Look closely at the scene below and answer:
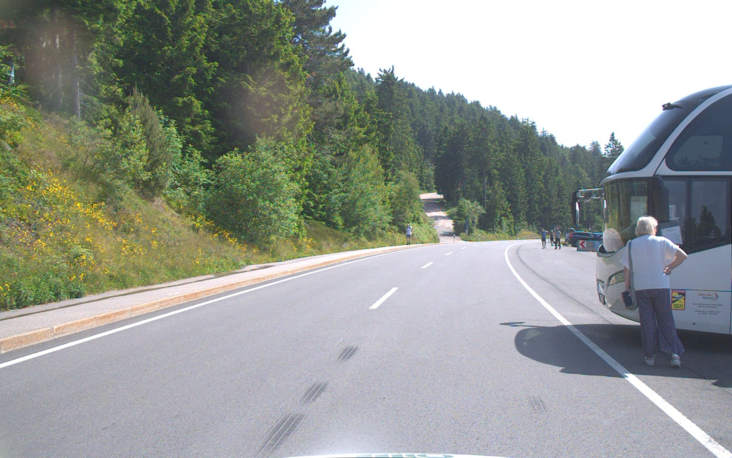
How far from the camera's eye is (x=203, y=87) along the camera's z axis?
3257cm

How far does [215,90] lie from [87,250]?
23.1 m

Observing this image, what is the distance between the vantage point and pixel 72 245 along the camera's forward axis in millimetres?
14545

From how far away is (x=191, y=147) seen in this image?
92.7 feet

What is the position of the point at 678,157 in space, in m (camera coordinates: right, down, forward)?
(3.97, -0.83, 7.97)

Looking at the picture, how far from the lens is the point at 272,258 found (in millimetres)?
26256

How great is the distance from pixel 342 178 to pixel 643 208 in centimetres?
3771

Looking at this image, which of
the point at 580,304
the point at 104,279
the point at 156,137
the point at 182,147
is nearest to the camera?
the point at 580,304

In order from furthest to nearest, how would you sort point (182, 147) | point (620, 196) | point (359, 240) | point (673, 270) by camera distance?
1. point (359, 240)
2. point (182, 147)
3. point (620, 196)
4. point (673, 270)

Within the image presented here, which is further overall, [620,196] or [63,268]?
[63,268]

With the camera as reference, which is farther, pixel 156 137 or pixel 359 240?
pixel 359 240

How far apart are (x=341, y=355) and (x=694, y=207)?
6.03 m

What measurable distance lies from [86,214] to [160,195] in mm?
7701

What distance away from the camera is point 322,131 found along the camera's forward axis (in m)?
50.1

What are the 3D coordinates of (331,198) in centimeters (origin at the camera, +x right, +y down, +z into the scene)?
(-289, -182, 4386)

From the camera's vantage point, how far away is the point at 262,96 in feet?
108

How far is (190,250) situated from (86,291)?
7.17 m

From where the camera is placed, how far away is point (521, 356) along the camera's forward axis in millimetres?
7443

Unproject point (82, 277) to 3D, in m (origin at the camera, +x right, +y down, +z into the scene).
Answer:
(-6.04, 1.04, 12.87)

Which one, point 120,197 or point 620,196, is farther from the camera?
point 120,197

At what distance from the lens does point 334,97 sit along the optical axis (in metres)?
49.4

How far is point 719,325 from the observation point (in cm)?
788

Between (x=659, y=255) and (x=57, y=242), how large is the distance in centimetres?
1280
